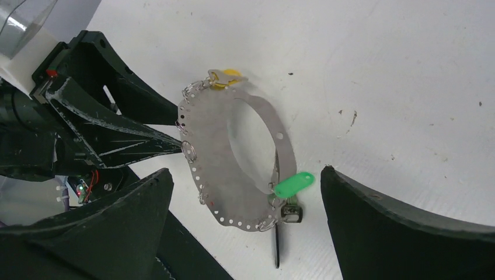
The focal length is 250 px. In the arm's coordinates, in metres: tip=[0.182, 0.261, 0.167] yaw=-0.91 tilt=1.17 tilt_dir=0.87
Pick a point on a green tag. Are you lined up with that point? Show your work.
Green tag: pixel (294, 184)
Where the gripper would land if lowered vertically: (307, 187)
Error right in the picture ~ -0.012 m
Error up in the picture ~ 0.003 m
Picture right, in the arm's axes = (cos(yaw), sin(yaw)) = (cos(-0.91), sin(-0.91)) = (0.614, -0.790)
Picture up, in the arm's axes = (-sin(yaw), cos(yaw)) = (0.790, 0.614)
Move = error right * picture right + error up * picture up = -0.012 * (0.614, -0.790) + 0.003 * (0.790, 0.614) = (-0.005, 0.011) m
Target = tip + move = (0.182, 0.261) + (-0.005, 0.011) = (0.177, 0.272) m
Distance to move = sqrt((-0.005)**2 + 0.011**2) = 0.012 m
Lined up (within 0.02 m)? 0.012 < 0.02, so yes
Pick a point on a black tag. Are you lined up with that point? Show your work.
Black tag: pixel (276, 245)
Where the gripper would land if lowered vertically: (307, 187)
Error right in the picture ~ -0.038 m
Error up in the picture ~ -0.063 m
Picture right, in the arm's axes = (cos(yaw), sin(yaw)) = (cos(-0.91), sin(-0.91)) = (0.614, -0.790)
Picture up, in the arm's axes = (-sin(yaw), cos(yaw)) = (0.790, 0.614)
Move = error right * picture right + error up * picture up = -0.038 * (0.614, -0.790) + (-0.063) * (0.790, 0.614) = (-0.073, -0.009) m
Target = tip + move = (0.182, 0.261) + (-0.073, -0.009) = (0.109, 0.252) m
Distance to move = sqrt((-0.073)**2 + (-0.009)**2) = 0.074 m
Lined up (within 0.02 m)? 0.074 >= 0.02, so no
